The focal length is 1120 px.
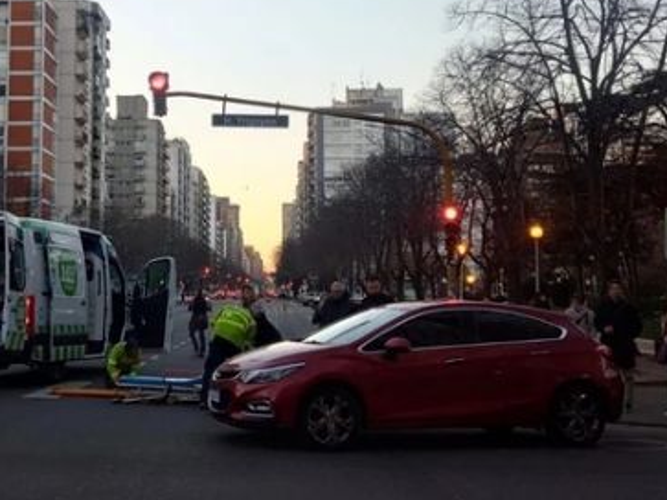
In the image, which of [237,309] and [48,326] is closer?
[237,309]

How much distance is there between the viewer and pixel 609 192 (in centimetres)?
3754

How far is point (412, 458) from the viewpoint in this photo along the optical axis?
36.6ft

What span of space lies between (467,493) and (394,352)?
2.65 metres

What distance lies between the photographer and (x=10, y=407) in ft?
49.4

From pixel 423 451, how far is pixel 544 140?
22314 millimetres

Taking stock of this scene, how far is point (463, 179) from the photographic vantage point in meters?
40.2

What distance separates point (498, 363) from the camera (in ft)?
40.0

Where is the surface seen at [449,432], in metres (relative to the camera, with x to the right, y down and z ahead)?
(1.36, 2.16, 13.39)

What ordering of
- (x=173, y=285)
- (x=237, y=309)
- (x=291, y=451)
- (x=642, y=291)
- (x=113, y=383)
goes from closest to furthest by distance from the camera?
(x=291, y=451)
(x=237, y=309)
(x=113, y=383)
(x=173, y=285)
(x=642, y=291)

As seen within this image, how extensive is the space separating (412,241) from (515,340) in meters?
45.8

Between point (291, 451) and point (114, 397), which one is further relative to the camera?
point (114, 397)

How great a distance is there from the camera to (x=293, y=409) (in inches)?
446

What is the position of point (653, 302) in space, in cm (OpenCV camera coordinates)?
(1545, 252, 5512)

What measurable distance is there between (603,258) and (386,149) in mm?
32506

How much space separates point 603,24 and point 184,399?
41.2 ft

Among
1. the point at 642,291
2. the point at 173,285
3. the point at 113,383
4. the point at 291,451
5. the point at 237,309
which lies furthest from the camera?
the point at 642,291

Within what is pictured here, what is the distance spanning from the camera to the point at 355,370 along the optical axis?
11504 mm

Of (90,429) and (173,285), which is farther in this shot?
(173,285)

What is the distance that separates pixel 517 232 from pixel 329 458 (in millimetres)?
30911

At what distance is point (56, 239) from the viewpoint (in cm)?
1879

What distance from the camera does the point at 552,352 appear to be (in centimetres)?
1250

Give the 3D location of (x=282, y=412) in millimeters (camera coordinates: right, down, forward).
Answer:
(-522, 1637, 11299)
